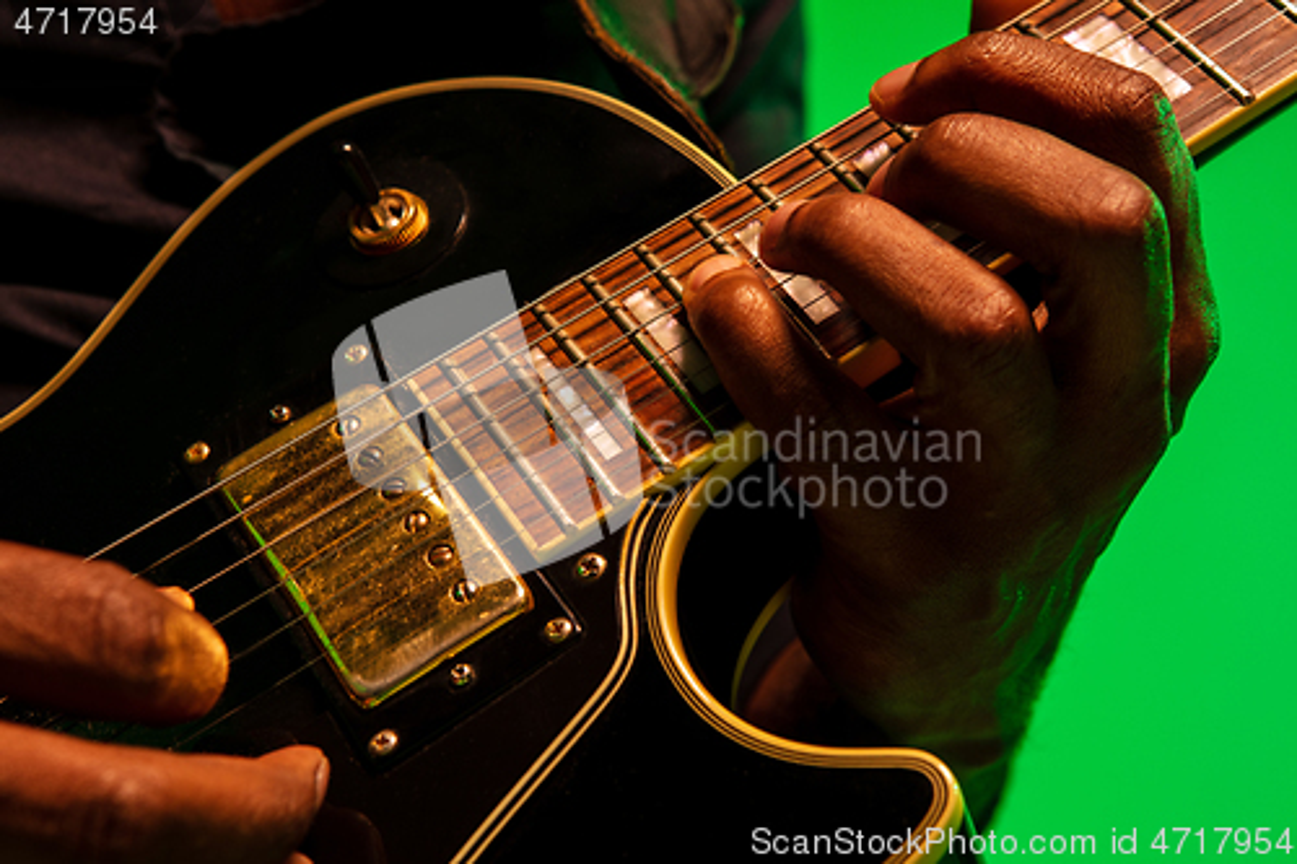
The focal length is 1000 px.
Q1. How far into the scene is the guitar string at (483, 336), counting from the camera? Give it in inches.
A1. Somewhere near 9.1 inches.

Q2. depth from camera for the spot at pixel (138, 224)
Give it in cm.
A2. It's 30.9 centimetres away.

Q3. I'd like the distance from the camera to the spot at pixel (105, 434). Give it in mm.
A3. 236 millimetres or so.

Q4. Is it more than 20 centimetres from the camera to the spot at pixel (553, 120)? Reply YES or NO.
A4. YES

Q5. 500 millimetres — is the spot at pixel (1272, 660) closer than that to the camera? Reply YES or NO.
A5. YES

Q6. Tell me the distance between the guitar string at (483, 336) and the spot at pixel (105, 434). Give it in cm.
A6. About 9.4 centimetres.

